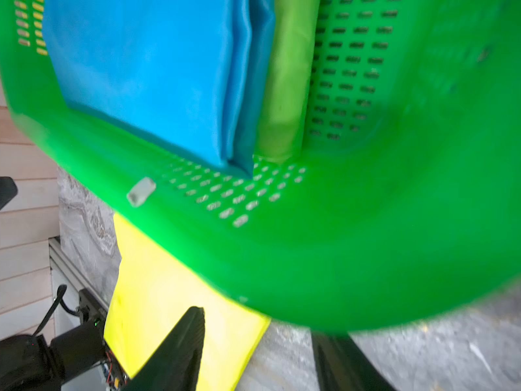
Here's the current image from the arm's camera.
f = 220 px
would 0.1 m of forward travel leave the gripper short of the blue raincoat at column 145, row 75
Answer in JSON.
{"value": false}
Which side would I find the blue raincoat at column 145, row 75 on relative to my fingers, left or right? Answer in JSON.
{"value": "left"}
